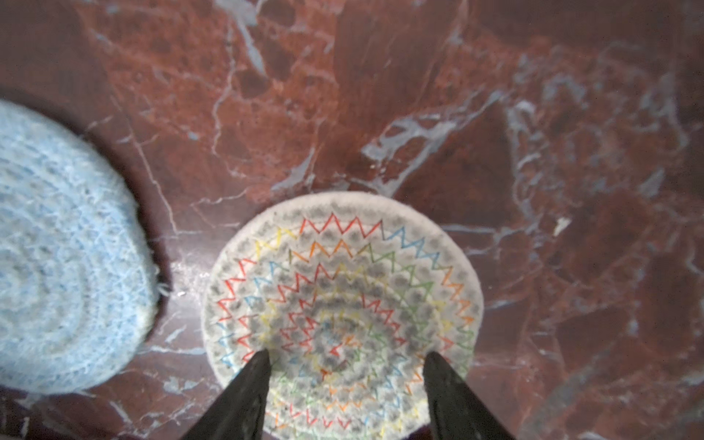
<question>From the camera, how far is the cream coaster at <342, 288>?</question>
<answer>In this image, the depth of the cream coaster at <342, 288> is roughly 87 mm.</answer>
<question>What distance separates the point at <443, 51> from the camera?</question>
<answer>The distance between the lens and the point at <443, 51> is 74 mm.</answer>
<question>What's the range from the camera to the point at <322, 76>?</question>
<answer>The point at <322, 76> sits 77 mm from the camera.</answer>
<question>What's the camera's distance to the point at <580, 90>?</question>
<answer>In camera coordinates, the point at <580, 90> has a depth of 75 mm.</answer>
